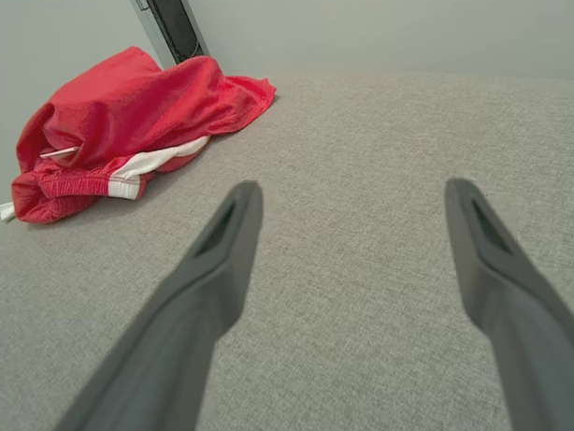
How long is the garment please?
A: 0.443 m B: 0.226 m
B: 0.226 m
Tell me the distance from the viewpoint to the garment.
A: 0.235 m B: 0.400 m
B: 0.400 m
